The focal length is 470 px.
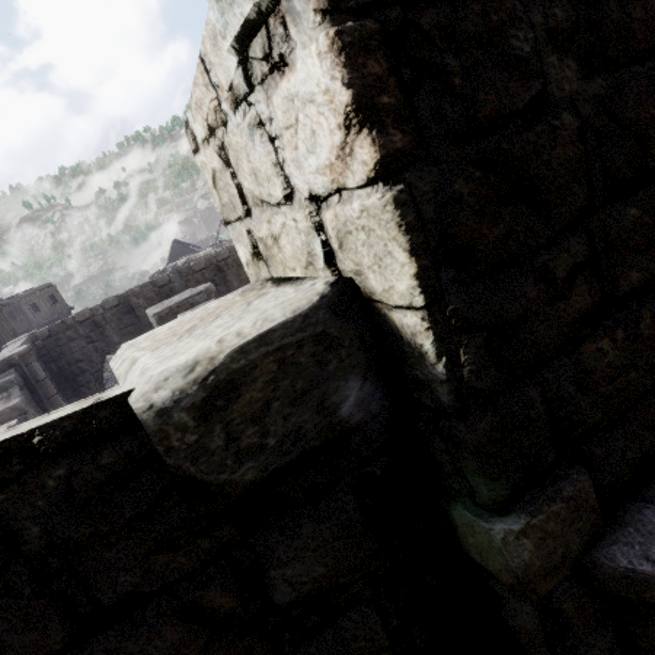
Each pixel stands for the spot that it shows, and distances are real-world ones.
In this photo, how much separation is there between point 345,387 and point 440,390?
28 cm

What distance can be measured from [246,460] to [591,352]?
42.3 inches

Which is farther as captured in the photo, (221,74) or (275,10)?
(221,74)

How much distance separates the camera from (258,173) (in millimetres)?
1587

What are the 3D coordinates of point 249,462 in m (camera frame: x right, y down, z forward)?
(-0.22, 0.38, 1.29)

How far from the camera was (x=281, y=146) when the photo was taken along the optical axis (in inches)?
53.6

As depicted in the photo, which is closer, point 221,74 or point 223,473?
point 223,473

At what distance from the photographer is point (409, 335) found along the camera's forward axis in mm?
1278

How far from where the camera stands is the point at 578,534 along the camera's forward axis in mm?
1470

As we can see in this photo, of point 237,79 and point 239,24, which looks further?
point 237,79

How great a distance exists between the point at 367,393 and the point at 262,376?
35 cm

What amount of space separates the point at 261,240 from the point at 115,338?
1960 cm

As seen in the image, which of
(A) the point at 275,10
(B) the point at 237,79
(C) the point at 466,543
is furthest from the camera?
(C) the point at 466,543

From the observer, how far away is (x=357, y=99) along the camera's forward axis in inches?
40.3

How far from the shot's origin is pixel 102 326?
1913cm

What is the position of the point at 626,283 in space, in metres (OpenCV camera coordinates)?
(0.92, -0.14, 1.48)

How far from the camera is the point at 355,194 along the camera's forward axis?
1166mm

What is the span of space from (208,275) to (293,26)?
2058cm

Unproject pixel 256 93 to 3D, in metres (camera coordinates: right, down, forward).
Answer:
(-0.21, -0.67, 1.33)

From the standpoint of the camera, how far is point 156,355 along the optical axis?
1348 millimetres

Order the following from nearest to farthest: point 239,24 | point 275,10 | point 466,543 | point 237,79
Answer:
point 275,10, point 239,24, point 237,79, point 466,543

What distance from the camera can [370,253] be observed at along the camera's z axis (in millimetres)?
1244

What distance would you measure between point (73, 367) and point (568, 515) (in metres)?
20.7
